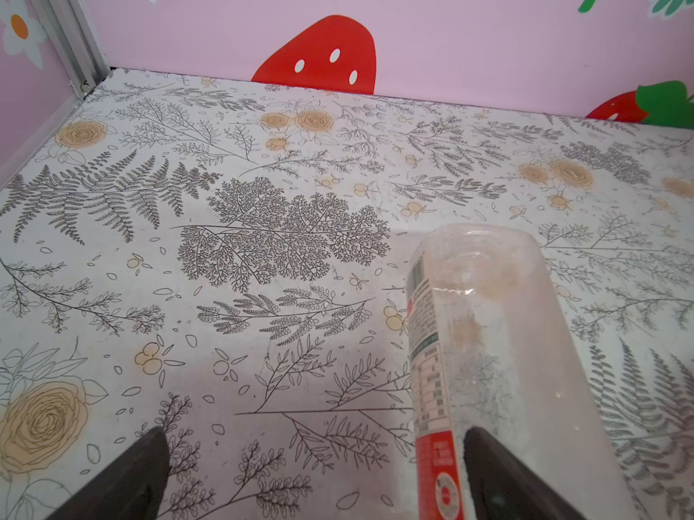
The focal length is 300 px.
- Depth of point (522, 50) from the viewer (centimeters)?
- 37.6 centimeters
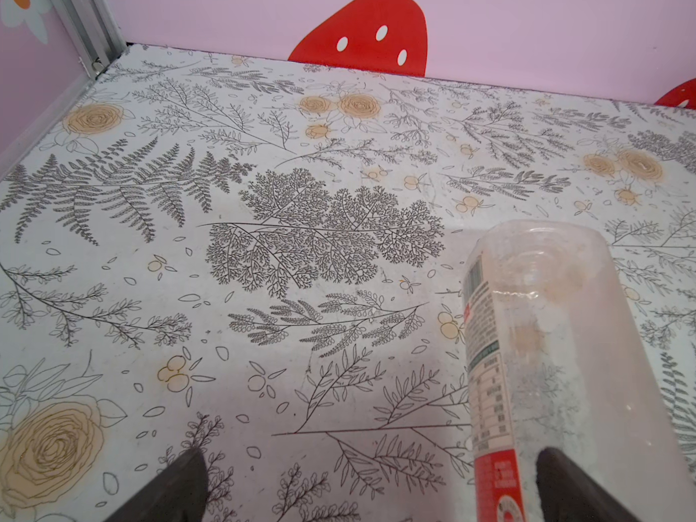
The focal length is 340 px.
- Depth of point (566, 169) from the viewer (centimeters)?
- 27.4 centimeters
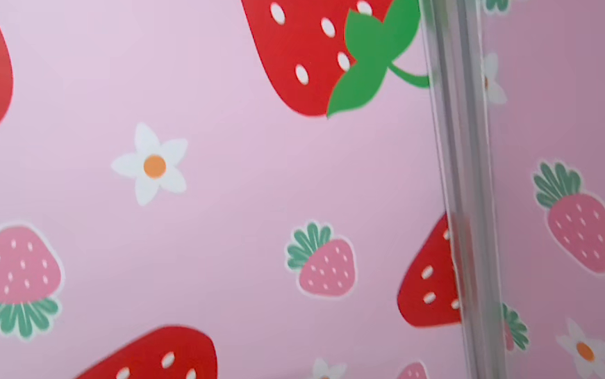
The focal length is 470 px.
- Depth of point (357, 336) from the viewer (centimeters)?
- 52.6 centimeters
